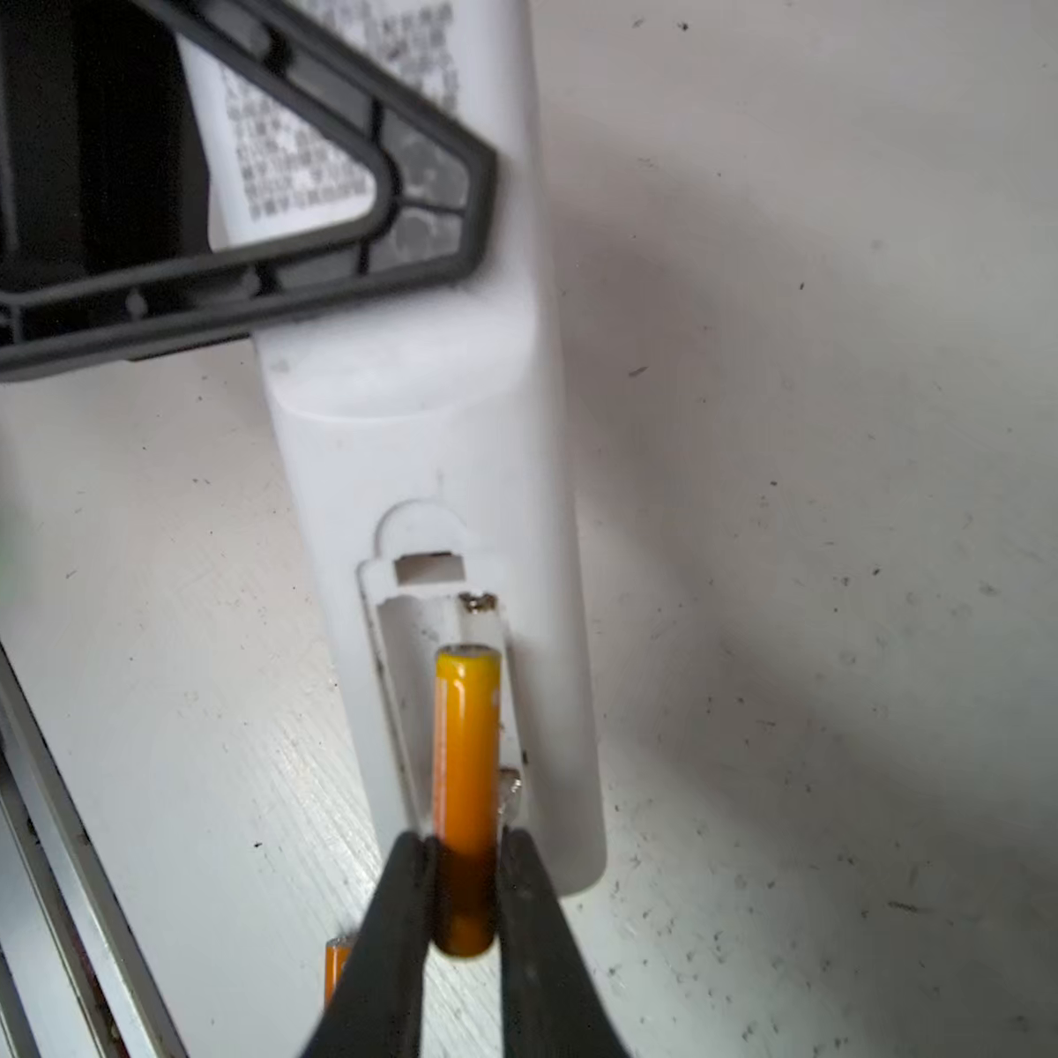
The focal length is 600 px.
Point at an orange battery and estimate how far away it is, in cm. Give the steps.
Position in the image: (469, 666)
Opposite edges: (462, 956), (468, 645)
Apparent span = √((468 − 462)² + (956 − 645)²) = 311 px
Real span ≈ 4.4 cm
Distance from the camera = focal length × real span ÷ apparent span = 600 × 4.4 ÷ 311 = 8.5 cm
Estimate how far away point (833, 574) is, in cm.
20.5
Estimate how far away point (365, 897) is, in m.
0.208
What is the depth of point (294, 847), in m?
0.219
